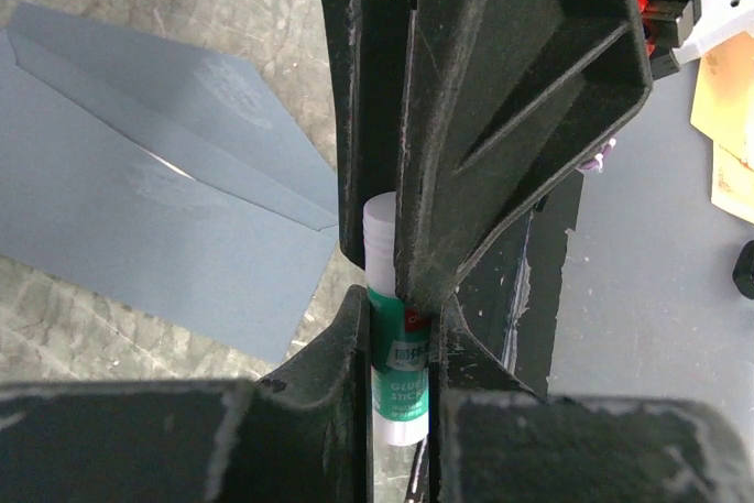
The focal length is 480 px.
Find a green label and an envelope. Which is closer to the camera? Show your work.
Green label: at (397, 326), depth ≈ 10.9 cm
Envelope: at (157, 211), depth ≈ 28.5 cm
Depths: 10.9 < 28.5
Closer to the camera: green label
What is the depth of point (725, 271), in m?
0.63
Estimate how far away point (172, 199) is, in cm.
29.0
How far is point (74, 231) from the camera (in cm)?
26.1
